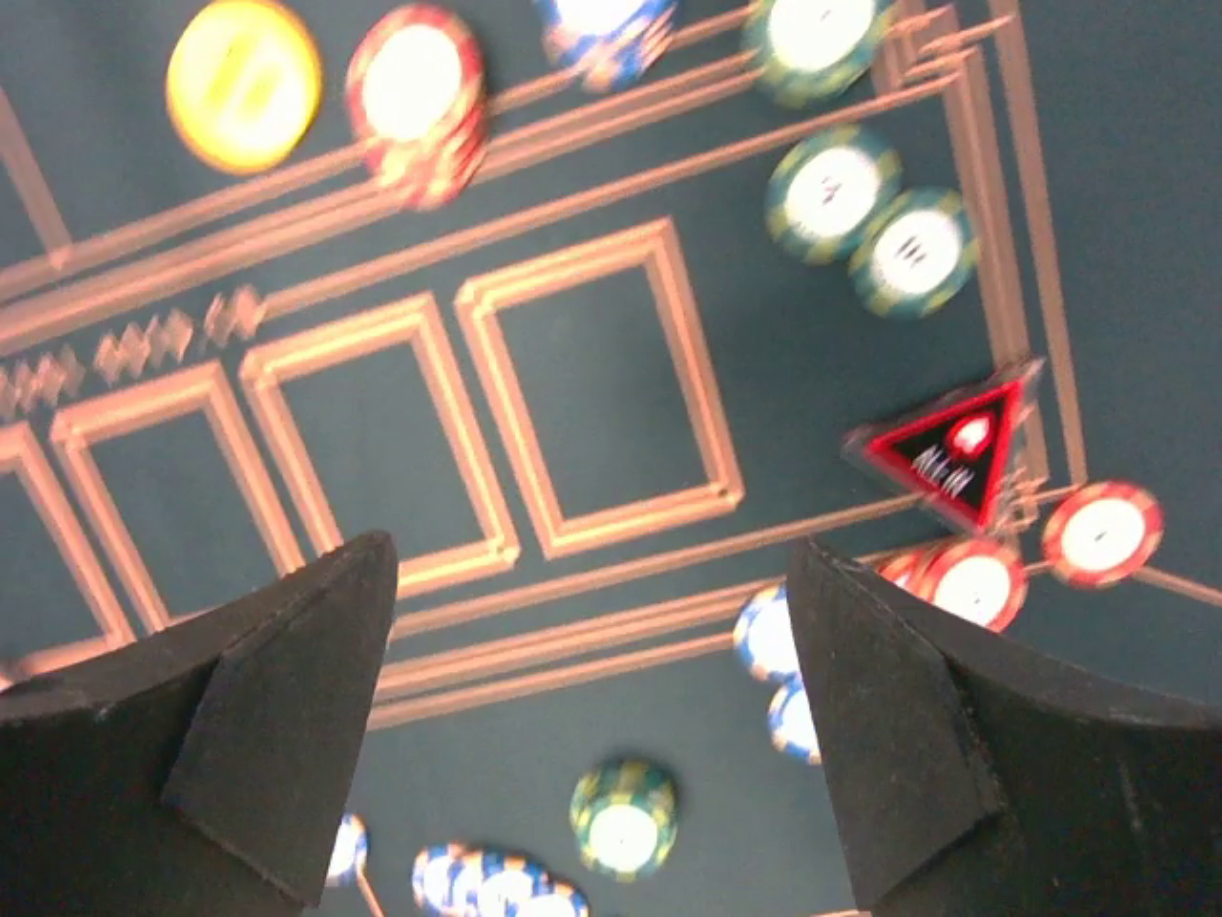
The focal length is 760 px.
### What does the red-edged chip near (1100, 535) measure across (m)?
0.043

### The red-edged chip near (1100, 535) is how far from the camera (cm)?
27.8

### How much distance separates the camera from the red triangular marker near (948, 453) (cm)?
26.8

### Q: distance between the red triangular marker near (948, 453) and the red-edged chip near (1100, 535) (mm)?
70

